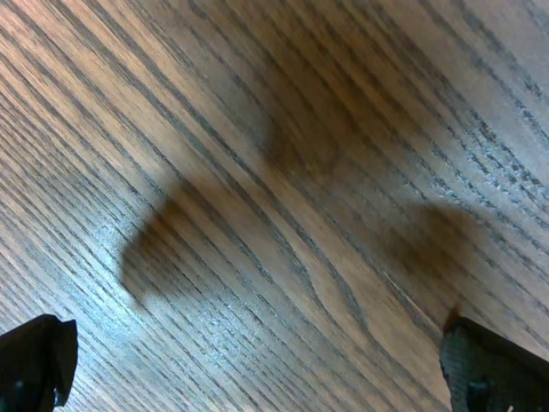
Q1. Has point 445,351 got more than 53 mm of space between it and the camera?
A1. yes

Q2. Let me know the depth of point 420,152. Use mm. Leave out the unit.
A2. 88

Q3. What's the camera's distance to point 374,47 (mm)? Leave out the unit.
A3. 82

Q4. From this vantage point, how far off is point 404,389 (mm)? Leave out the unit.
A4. 107

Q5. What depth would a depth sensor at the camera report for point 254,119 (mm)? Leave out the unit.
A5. 89

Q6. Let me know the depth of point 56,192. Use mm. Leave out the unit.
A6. 101

